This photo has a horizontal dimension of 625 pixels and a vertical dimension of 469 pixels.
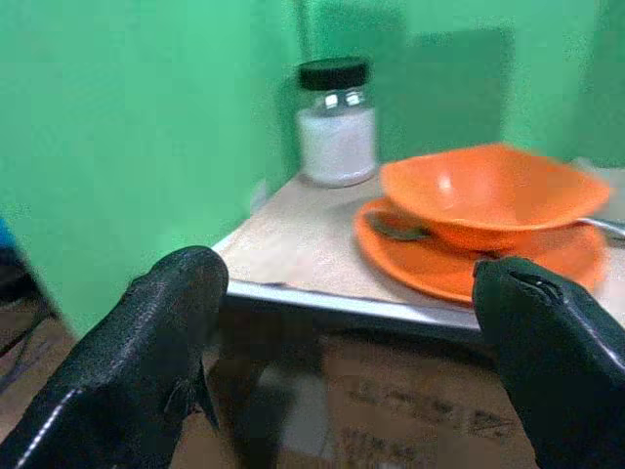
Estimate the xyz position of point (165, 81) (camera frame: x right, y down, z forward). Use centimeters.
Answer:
(-13.7, -13.9, 36.2)

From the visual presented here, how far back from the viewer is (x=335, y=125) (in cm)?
50.1

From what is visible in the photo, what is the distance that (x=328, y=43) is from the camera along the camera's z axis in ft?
1.80

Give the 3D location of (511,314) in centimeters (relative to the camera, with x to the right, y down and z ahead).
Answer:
(4.1, 1.7, 8.3)

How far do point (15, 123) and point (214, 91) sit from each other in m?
0.20

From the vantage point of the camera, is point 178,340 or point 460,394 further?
point 460,394

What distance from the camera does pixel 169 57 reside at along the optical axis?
36.2 centimetres

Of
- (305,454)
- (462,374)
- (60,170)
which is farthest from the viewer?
(305,454)

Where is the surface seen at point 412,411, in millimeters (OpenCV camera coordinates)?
(139, 254, 566)

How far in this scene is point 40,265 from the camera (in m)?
0.29

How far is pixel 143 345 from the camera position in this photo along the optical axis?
0.208ft

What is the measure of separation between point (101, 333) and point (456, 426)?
1.930 feet

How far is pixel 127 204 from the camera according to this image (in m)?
0.34

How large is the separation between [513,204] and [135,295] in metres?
0.41

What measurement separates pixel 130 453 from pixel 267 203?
0.46m

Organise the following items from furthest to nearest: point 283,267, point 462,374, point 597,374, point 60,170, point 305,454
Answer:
point 305,454 → point 462,374 → point 283,267 → point 60,170 → point 597,374

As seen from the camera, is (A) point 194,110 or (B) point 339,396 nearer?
(A) point 194,110

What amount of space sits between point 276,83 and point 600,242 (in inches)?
15.60

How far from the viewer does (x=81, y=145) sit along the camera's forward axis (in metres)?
0.30

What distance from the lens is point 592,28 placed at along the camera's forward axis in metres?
0.44

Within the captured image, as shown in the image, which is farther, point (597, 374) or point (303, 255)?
point (303, 255)

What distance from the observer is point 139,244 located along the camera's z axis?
0.36 meters

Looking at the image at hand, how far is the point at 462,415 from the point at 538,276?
533mm
